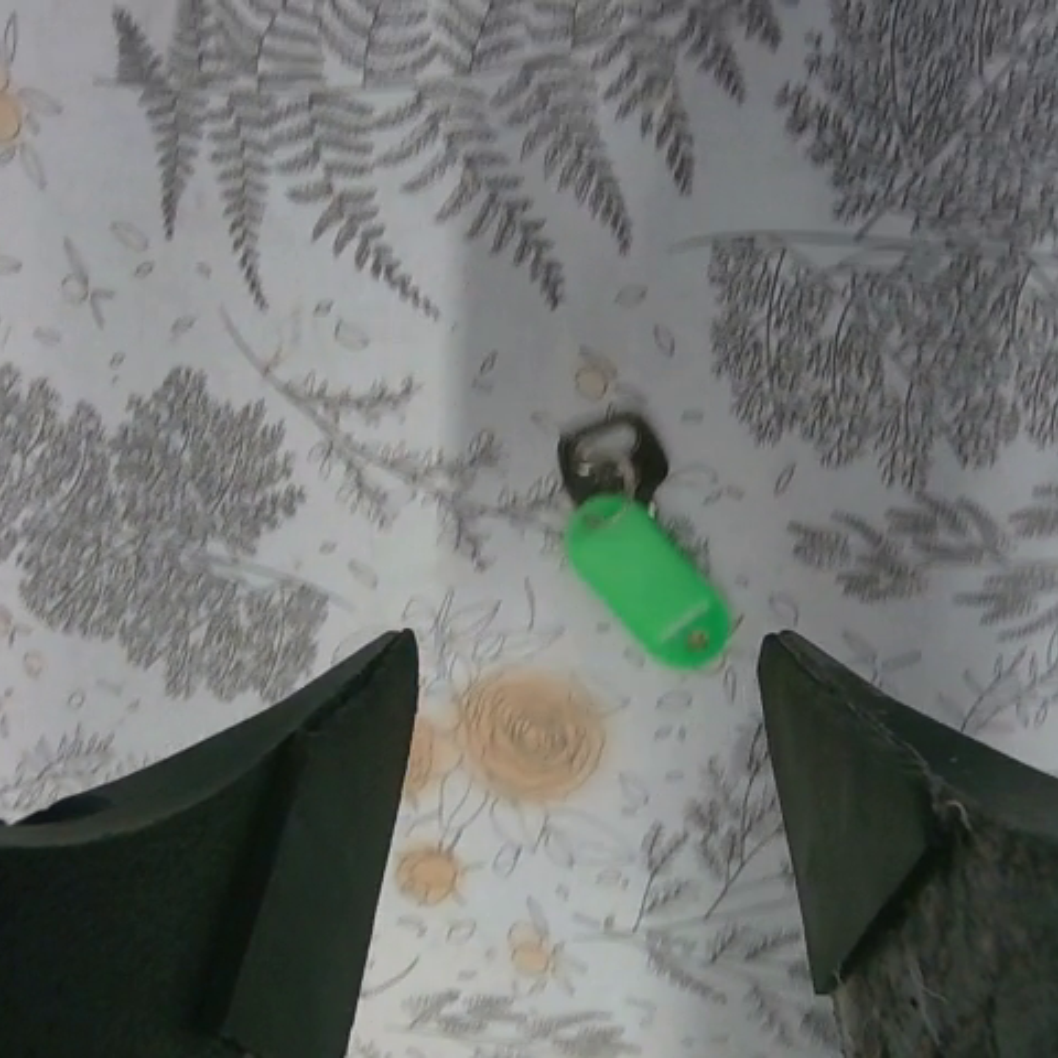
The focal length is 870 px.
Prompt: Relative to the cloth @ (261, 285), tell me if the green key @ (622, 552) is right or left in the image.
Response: right

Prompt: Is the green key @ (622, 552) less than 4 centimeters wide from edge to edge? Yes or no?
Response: yes

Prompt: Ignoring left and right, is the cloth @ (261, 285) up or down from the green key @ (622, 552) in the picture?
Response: up

